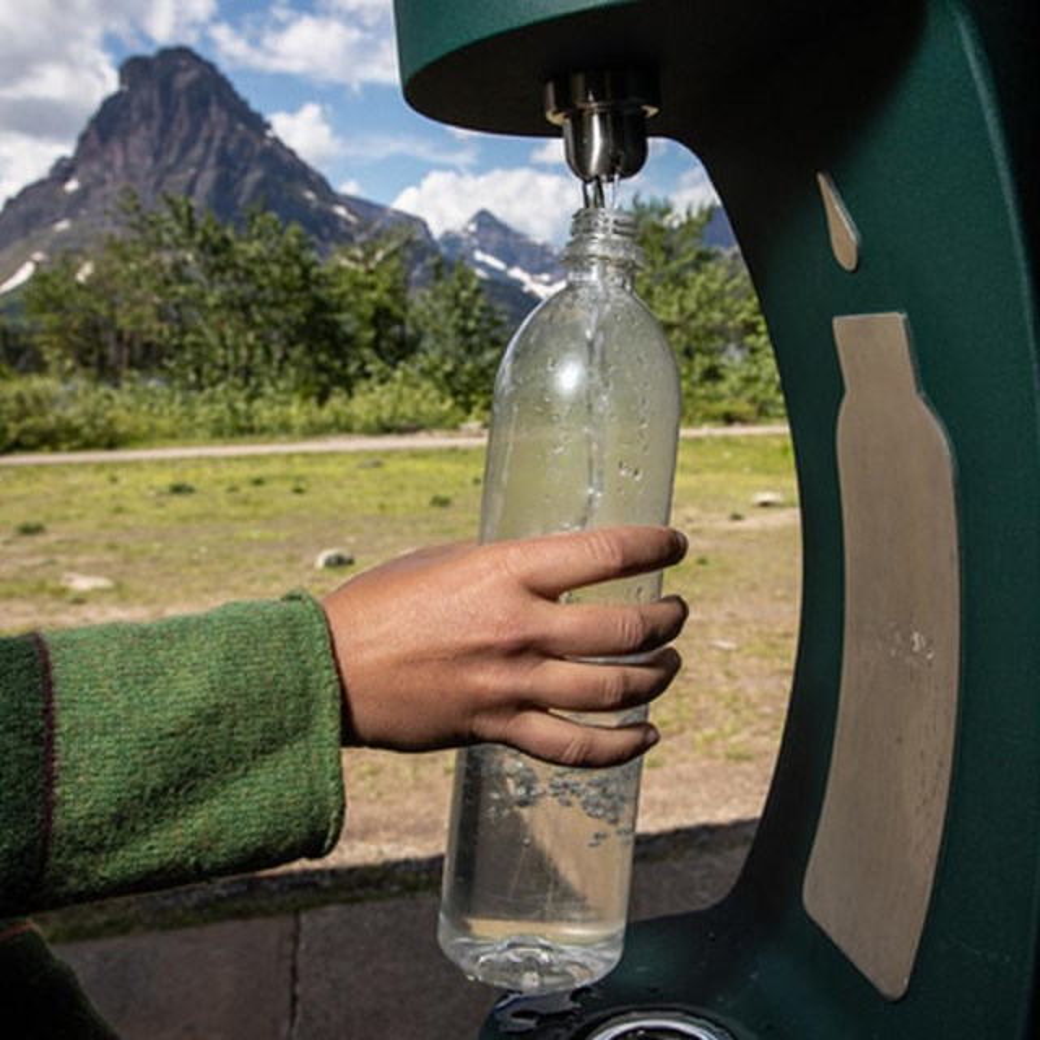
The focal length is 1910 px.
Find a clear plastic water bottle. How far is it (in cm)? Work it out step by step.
Location: (543, 486)
Opposite edges: (524, 987), (602, 207)
Apparent span = √((602 − 524)² + (987 − 207)²) = 784 px
Physical span ≈ 34.3 cm
Depth = focal length × physical span / apparent span = 1910 × 34.3 / 784 = 83.6 cm
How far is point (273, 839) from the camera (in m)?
0.725
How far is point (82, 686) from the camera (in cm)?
71.4
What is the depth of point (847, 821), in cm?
85.8
